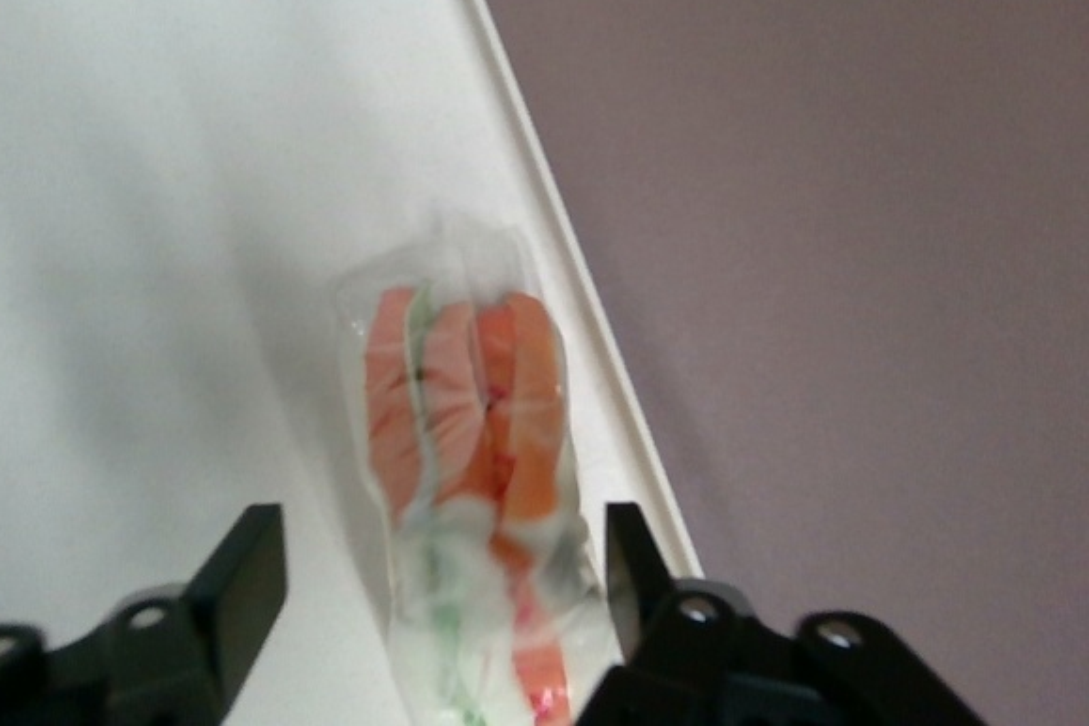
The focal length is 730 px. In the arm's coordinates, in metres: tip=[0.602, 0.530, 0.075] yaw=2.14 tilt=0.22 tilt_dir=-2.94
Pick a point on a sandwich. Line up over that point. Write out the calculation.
Sandwich: pixel (465, 442)
Where the gripper would land: (448, 490)
Offset right in the picture ≈ 0.005 m
Offset up in the picture ≈ 0.011 m
Picture right, in the arm's axes = (cos(yaw), sin(yaw)) = (cos(2.14), sin(2.14)) = (-0.539, 0.842)
Picture up, in the arm's axes = (-sin(yaw), cos(yaw)) = (-0.842, -0.539)
Move = offset right · picture right + offset up · picture up = 0.005 · (-0.539, 0.842) + 0.011 · (-0.842, -0.539) = (-0.012, -0.002) m
New position = tip + move = (0.602, 0.530) + (-0.012, -0.002) = (0.590, 0.528) m
Length of the move = √((-0.012)² + (-0.002)²) = 0.012 m
Lined up to begin with (within 0.02 m)? 0.012 < 0.02, so yes
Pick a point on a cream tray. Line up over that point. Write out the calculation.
Cream tray: pixel (128, 202)
Where the gripper would land: (448, 490)
Offset right in the picture ≈ -0.100 m
Offset up in the picture ≈ 0.084 m
Picture right, in the arm's axes = (cos(yaw), sin(yaw)) = (cos(2.14), sin(2.14)) = (-0.539, 0.842)
Picture up, in the arm's axes = (-sin(yaw), cos(yaw)) = (-0.842, -0.539)
Move = offset right · picture right + offset up · picture up = -0.100 · (-0.539, 0.842) + 0.084 · (-0.842, -0.539) = (-0.017, -0.129) m
New position = tip + move = (0.602, 0.530) + (-0.017, -0.129) = (0.585, 0.401) m
Length of the move = √((-0.017)² + (-0.129)²) = 0.130 m
Lined up to begin with (within 0.02 m)? 0.130 ≥ 0.02, so no
